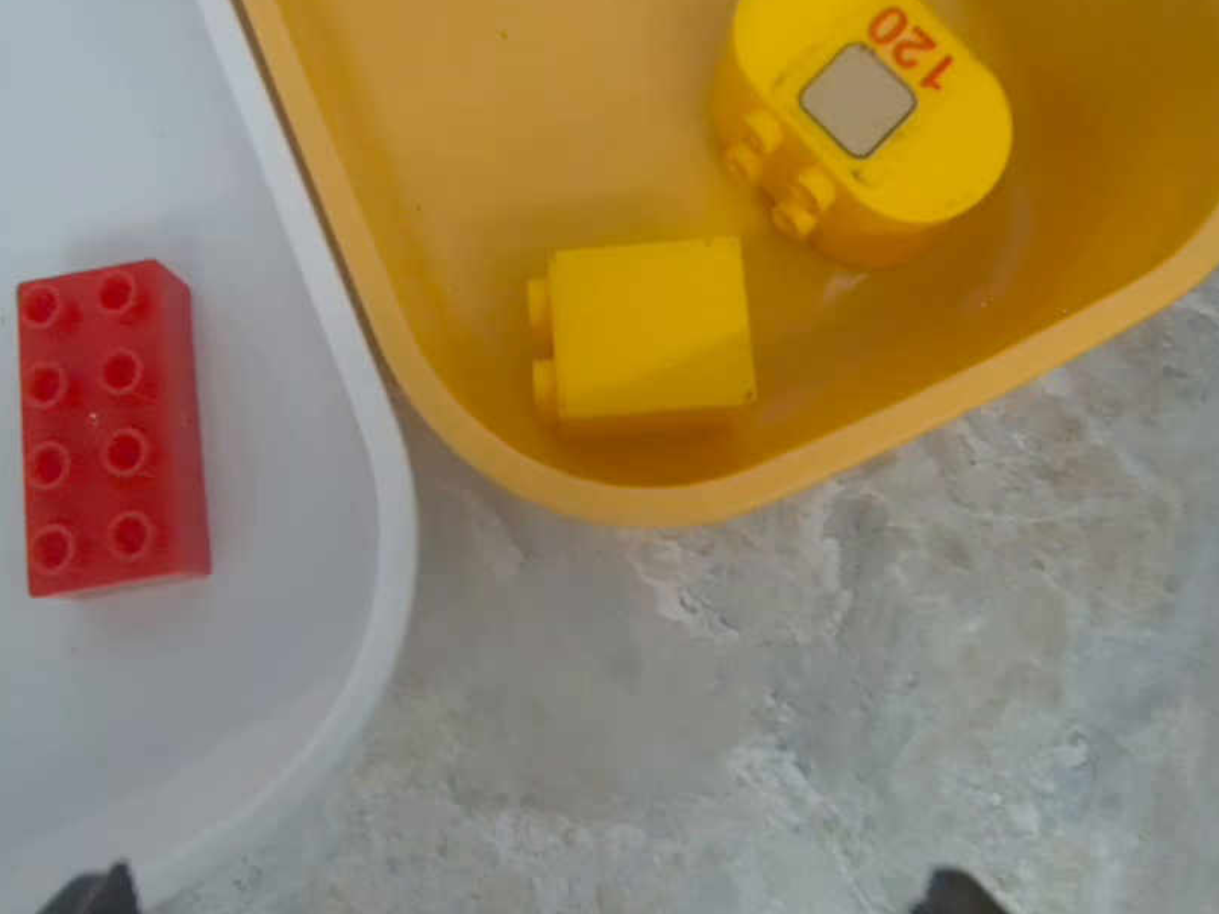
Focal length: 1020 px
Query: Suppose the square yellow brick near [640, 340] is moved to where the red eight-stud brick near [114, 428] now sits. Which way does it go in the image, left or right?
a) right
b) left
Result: b)
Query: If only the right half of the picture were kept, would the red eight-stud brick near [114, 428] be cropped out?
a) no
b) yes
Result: b)
